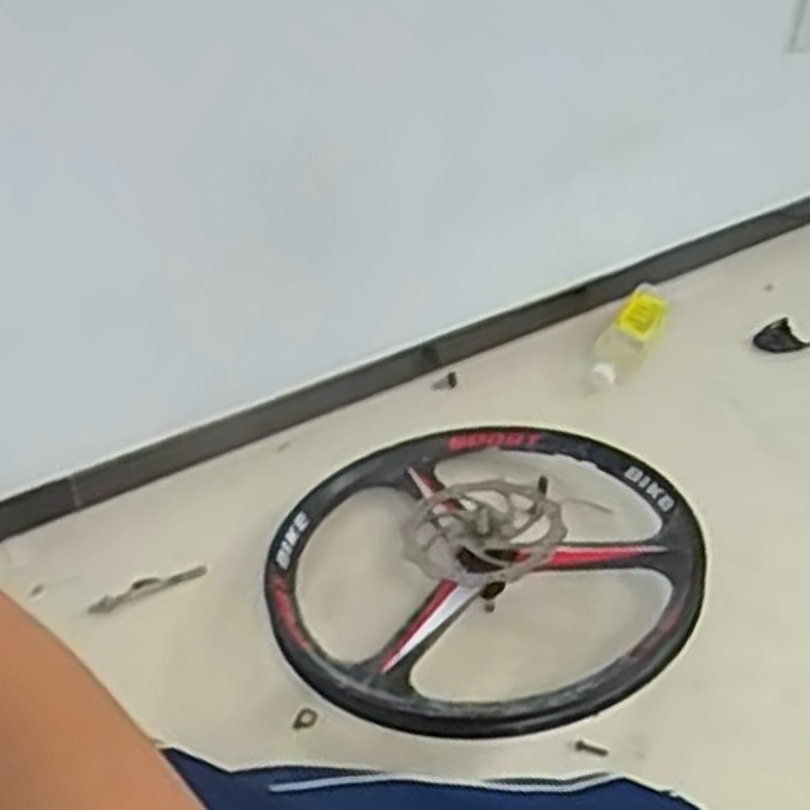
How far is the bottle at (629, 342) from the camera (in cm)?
140.3
